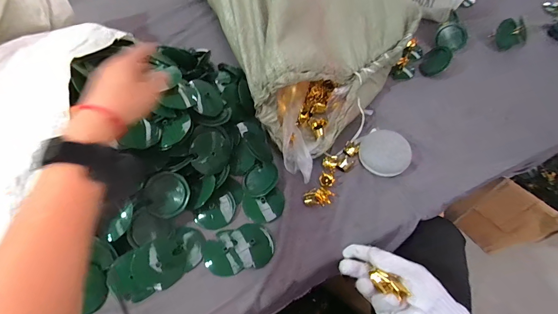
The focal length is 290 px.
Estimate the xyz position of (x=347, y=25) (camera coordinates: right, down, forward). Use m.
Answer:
(0.150, -0.286, 0.640)

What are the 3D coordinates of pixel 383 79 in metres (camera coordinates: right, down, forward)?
(0.243, -0.180, 0.683)

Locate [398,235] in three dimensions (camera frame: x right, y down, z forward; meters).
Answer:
(0.211, 0.138, 0.518)

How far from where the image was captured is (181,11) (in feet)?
2.937

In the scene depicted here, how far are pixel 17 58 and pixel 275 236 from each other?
0.510m

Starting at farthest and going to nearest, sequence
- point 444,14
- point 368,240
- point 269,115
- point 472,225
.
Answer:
point 472,225, point 444,14, point 269,115, point 368,240

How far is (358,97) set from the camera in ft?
1.999

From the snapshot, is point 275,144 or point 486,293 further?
point 486,293

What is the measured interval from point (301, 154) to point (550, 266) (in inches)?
42.32

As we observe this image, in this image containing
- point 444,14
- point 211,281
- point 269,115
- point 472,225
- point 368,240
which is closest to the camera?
point 211,281

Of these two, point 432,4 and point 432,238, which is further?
point 432,4

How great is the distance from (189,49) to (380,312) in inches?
29.19

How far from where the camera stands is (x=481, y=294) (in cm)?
118.1

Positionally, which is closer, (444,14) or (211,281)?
(211,281)

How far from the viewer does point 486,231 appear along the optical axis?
1090 millimetres

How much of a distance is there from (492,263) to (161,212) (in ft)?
4.096

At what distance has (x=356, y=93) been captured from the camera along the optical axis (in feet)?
1.974

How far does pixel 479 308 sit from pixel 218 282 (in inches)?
48.63

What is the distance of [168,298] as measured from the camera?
43.9 centimetres

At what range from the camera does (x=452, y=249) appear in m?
0.543

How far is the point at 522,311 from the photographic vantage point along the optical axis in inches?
43.33

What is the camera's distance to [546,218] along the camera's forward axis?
963mm

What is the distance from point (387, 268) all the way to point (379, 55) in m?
0.441
